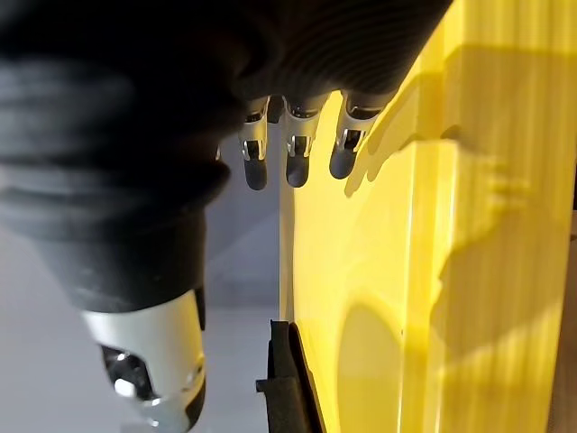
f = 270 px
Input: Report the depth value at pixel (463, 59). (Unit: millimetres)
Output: About 65 mm from the camera.
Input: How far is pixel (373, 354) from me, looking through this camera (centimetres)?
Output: Around 10.0 cm.
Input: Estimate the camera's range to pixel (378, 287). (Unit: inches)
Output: It's roughly 3.8 in from the lens.
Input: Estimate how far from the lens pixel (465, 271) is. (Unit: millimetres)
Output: Its depth is about 71 mm.
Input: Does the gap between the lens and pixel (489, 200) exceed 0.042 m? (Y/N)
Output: Y
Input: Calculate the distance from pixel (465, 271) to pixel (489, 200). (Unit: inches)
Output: Around 0.7 in, point to point.
